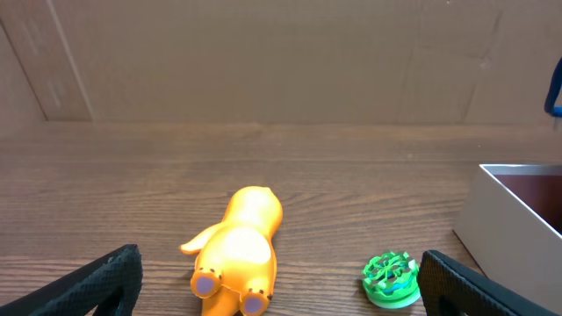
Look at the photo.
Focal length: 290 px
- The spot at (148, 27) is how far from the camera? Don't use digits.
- Fifty-two centimetres.
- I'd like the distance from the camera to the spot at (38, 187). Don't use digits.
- Forty-one centimetres.
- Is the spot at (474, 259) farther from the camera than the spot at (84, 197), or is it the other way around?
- The spot at (84, 197).
